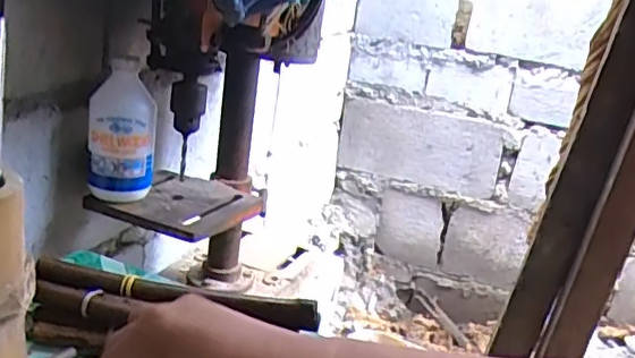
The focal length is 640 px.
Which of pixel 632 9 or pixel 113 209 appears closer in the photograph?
pixel 632 9

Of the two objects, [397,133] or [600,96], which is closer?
[600,96]

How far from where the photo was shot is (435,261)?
1.657 metres

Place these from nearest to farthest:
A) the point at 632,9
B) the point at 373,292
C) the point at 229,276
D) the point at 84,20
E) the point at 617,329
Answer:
the point at 632,9, the point at 84,20, the point at 229,276, the point at 617,329, the point at 373,292

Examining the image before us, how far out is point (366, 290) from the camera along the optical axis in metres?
1.634

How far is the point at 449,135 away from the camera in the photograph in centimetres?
161.6

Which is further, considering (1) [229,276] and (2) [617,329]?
(2) [617,329]

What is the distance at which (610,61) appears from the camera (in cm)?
62.1

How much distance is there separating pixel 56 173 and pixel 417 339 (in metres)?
0.918

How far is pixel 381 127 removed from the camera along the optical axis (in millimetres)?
1692

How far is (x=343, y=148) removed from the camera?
173.2 cm

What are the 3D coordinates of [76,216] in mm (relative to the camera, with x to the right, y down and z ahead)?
(-304, 48, 810)

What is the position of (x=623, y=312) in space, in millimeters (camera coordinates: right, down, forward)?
(716, 312, 1505)

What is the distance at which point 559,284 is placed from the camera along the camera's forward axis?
2.203 ft

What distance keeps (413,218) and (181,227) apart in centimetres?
102.3

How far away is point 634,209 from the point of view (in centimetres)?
60.0

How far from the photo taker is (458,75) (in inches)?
65.45

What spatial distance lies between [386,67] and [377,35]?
0.098 m

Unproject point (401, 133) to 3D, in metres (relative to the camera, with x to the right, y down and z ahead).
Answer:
(0.220, -0.120, 1.673)

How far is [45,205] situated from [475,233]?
112.7cm

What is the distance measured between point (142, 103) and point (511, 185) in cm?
108.1

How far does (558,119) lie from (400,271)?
1.793ft

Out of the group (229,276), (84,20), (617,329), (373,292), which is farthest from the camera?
(373,292)
